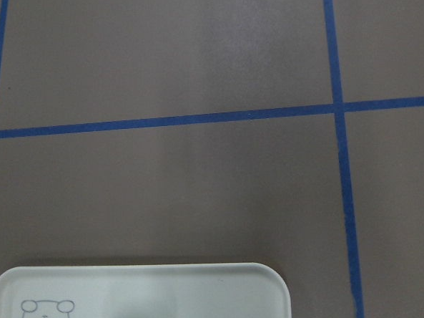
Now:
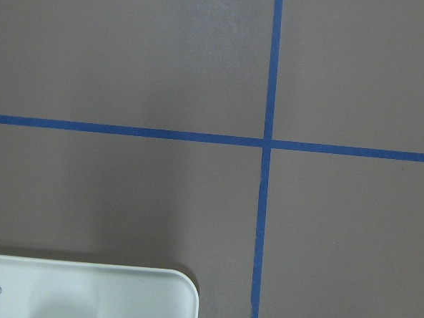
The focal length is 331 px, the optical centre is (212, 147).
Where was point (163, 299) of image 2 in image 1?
[248, 298]
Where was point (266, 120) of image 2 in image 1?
[332, 83]
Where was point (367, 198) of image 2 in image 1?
out of view
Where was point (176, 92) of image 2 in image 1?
[228, 71]
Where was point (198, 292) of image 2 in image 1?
[288, 287]
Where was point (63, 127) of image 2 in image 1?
[118, 125]
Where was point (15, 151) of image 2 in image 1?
[74, 157]
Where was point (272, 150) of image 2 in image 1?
[345, 113]
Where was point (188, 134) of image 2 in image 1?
[248, 112]
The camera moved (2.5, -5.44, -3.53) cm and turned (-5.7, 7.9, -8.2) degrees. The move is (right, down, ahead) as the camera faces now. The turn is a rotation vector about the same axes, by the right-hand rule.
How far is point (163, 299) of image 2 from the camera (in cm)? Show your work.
In image 1: (248, 298)
Lens distortion: small
With the camera's turn undone = (248, 298) rotated by (5.7, -7.9, 8.2) degrees = (183, 260)
Shift in y = 260 - 299 = -39 px
Pixels from centre = 260 - 147 = 113 px
Depth = (focal length * move down - pixels from centre * move ahead) / shift = (331 * (-5.44) - 113 * (-3.53)) / (-39) = (-1800.64 - (-398.89)) / (-39) = -1401.75 / (-39) = 35.9 cm
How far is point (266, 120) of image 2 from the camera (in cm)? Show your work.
In image 1: (332, 83)
Lens distortion: small
With the camera's turn undone = (332, 83) rotated by (5.7, -7.9, 8.2) degrees = (295, 66)
Shift in y = 66 - 120 = -54 px
Pixels from centre = 66 - 147 = -81 px
Depth = (focal length * move down - pixels from centre * move ahead) / shift = (331 * (-5.44) - (-81) * (-3.53)) / (-54) = (-1800.64 - 285.93) / (-54) = -2086.57 / (-54) = 38.6 cm
